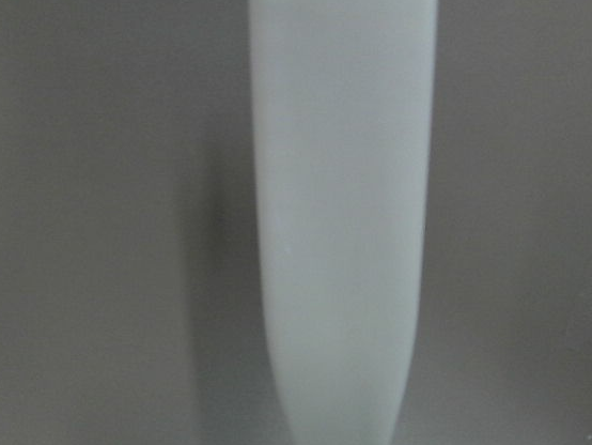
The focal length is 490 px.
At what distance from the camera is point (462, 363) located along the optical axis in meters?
0.309

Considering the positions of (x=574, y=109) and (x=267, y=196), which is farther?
(x=574, y=109)

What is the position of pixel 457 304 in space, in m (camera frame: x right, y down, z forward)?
(0.099, 0.050, 0.302)

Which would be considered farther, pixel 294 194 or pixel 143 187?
pixel 143 187

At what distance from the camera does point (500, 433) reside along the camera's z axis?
31.8 cm

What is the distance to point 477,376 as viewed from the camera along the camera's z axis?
0.311 meters

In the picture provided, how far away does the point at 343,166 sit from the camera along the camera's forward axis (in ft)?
0.494

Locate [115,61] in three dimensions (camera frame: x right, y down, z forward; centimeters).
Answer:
(-9.3, -8.3, 25.7)

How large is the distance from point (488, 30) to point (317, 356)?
0.214m

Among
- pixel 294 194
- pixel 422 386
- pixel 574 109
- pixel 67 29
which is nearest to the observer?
pixel 294 194

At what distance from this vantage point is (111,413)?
29.1cm

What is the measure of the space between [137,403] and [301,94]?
0.226 m

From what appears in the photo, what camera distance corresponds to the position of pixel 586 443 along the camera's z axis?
1.068ft

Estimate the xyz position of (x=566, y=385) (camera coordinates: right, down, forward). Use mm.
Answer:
(175, 105, 317)

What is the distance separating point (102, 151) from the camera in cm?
26.4

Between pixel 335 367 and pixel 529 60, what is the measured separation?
0.722ft

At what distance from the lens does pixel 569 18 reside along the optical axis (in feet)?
0.907

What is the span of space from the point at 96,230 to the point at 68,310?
0.050 meters

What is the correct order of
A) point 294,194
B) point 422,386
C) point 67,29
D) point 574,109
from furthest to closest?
1. point 422,386
2. point 574,109
3. point 67,29
4. point 294,194

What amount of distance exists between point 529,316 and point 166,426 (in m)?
0.232

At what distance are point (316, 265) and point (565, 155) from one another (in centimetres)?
21.2

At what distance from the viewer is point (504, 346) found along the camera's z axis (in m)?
0.308

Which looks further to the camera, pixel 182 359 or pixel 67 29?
pixel 182 359
